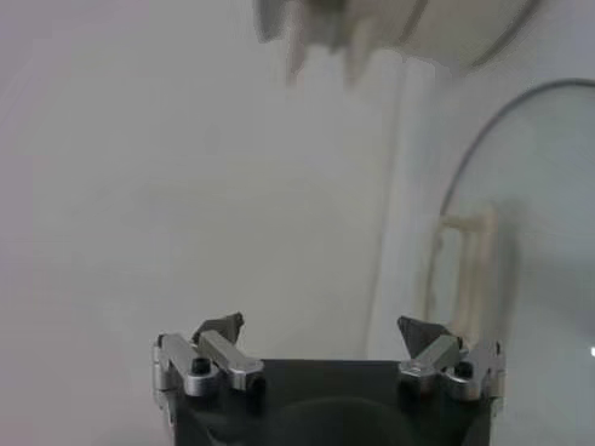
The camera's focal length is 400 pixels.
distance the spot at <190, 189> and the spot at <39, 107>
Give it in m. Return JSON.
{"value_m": 0.276}
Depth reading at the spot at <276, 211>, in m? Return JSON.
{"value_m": 0.643}
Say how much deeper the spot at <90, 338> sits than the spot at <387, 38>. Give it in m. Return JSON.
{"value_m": 0.329}
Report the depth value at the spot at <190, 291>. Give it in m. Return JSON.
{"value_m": 0.643}
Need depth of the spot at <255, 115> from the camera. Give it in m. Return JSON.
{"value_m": 0.644}
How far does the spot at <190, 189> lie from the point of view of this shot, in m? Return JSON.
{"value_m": 0.643}
